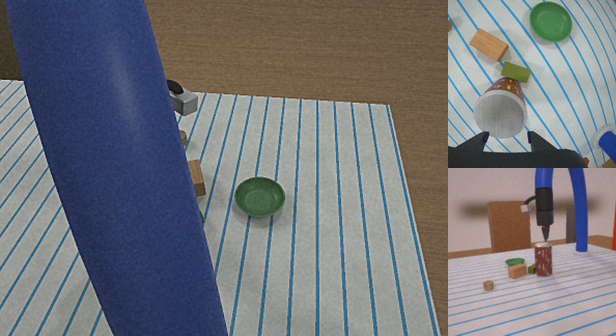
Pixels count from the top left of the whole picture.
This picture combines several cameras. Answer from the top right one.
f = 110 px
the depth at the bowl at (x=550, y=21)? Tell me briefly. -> 224mm.
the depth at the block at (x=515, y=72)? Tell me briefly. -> 211mm.
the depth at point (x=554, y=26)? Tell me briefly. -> 227mm.
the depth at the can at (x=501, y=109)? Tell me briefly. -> 121mm.
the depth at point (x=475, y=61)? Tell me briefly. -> 220mm.
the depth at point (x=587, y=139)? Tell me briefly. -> 304mm.
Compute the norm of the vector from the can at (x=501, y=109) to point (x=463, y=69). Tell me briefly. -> Best guess: 164mm.
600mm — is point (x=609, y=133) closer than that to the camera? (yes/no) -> Yes.
